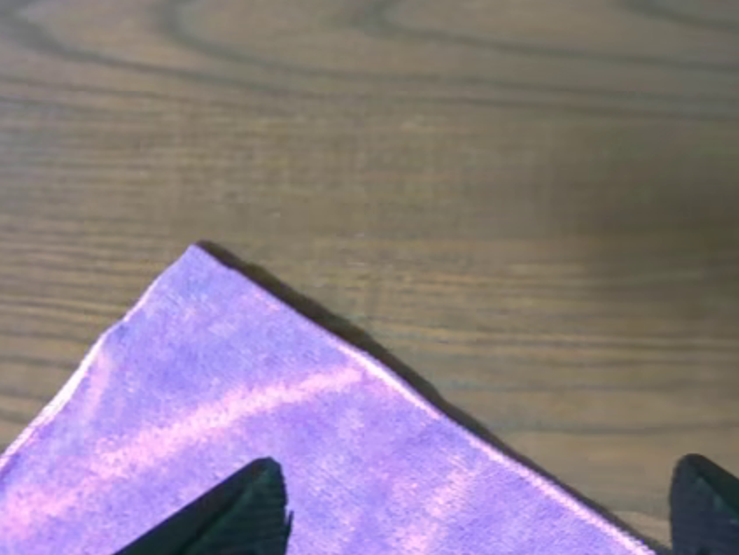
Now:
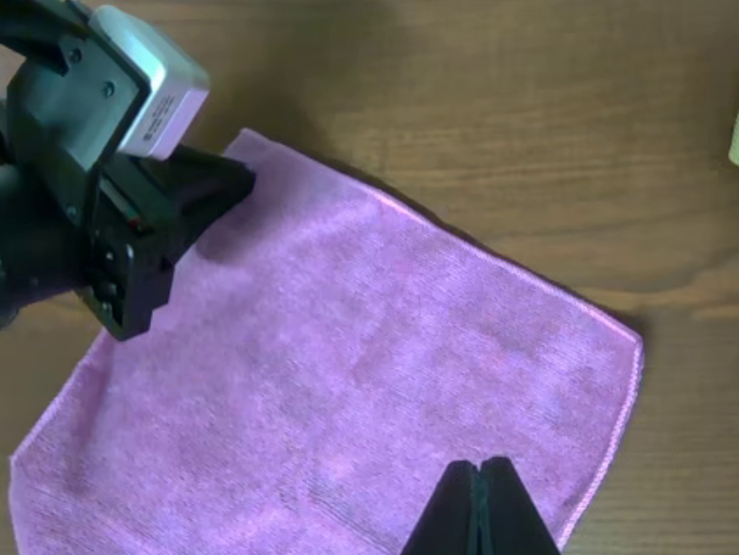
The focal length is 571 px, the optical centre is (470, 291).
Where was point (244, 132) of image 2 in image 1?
[190, 251]
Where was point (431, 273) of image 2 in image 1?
[426, 479]
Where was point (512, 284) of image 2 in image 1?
[534, 501]
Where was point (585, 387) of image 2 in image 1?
out of view
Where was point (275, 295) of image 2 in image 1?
[209, 479]
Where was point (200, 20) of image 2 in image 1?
[150, 93]
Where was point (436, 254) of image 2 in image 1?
[436, 453]
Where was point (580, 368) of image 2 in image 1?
out of view
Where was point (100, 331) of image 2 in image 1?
out of view
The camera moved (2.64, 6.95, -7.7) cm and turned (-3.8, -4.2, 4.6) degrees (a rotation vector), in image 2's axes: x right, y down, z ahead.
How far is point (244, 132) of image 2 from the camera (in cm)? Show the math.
In image 1: (190, 251)
Lens distortion: small
Corrected for the turn = (190, 251) rotated by (3.8, 4.2, -4.6) degrees = (235, 235)
Parallax in y = 235 − 132 = 103 px
Pixels from centre = 235 − 291 = -56 px
Depth = (focal length × move down − pixels from centre × move ahead) ÷ parallax = (571 × 6.95 − (-56) × (-7.7)) ÷ 103 = (3968.45 − 431.2) ÷ 103 = 3537.25 ÷ 103 = 34.3 cm
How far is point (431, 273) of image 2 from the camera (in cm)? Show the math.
In image 1: (426, 479)
Lens distortion: small
Corrected for the turn = (426, 479) rotated by (3.8, 4.2, -4.6) degrees = (482, 439)
Parallax in y = 439 − 273 = 166 px
Pixels from centre = 439 − 291 = 148 px
Depth = (focal length × move down − pixels from centre × move ahead) ÷ parallax = (571 × 6.95 − 148 × (-7.7)) ÷ 166 = (3968.45 − (-1139.6)) ÷ 166 = 5108.05 ÷ 166 = 30.8 cm
